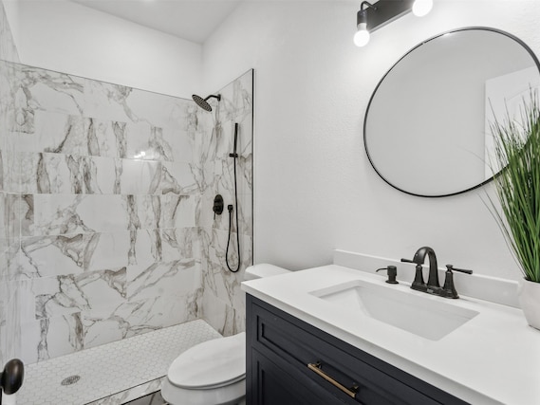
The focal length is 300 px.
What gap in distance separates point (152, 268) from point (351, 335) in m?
2.32

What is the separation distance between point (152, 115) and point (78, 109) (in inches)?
22.4

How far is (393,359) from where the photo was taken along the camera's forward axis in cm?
68

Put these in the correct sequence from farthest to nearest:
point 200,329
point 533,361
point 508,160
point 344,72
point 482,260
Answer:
point 200,329 > point 344,72 > point 482,260 > point 508,160 > point 533,361

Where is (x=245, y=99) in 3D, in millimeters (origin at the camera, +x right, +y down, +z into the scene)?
(-188, -786, 2247)

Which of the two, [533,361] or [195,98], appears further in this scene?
[195,98]

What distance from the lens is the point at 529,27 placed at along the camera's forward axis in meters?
0.93

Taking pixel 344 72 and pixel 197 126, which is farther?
pixel 197 126

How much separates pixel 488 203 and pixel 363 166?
53 centimetres

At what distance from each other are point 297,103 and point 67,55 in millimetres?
1895

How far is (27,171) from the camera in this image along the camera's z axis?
212 cm

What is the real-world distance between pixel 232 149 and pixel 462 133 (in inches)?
65.8

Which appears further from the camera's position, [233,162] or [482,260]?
[233,162]

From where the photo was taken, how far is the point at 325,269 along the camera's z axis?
1.43 metres

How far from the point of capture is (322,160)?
1.61 metres

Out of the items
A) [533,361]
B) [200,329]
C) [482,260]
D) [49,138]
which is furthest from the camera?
[200,329]

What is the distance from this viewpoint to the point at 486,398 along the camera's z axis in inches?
20.9

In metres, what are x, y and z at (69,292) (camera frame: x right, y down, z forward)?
(-1.57, 0.71, 2.31)

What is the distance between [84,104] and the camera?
7.74ft

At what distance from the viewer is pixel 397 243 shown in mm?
1272

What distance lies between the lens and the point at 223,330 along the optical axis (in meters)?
2.55

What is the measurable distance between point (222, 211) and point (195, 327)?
116cm

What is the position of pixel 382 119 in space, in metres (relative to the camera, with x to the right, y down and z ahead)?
(0.50, -0.37, 1.32)
